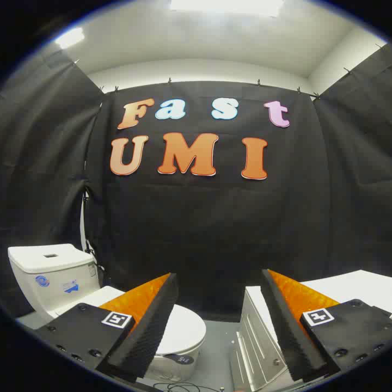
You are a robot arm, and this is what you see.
Input: Depth to point x=145, y=130, please. Measure in meters.
Output: 1.27
Input: What's the range from the camera to the white cabinet near x=358, y=291? Measure in meters.
Output: 0.30
Input: Less than 0.2 m between the lens and the toilet near x=93, y=298? Reply YES or NO.
Output: NO
Input: Check if point x=211, y=192 is closer to camera than point x=116, y=119. Reply YES or NO.
Output: YES
Input: Can you estimate how far the toilet near x=93, y=298 is from the white cabinet near x=358, y=291? Measure in meters.
Output: 0.94
Input: So how far away from us is point x=216, y=192 in this picture? Measure in meters.
Output: 1.11
Input: What distance separates point x=189, y=100 from the camera? Measure in meters.
Output: 1.23
Input: Check: point x=158, y=155 nearer than 0.5 m to camera? Reply YES or NO.
Output: NO
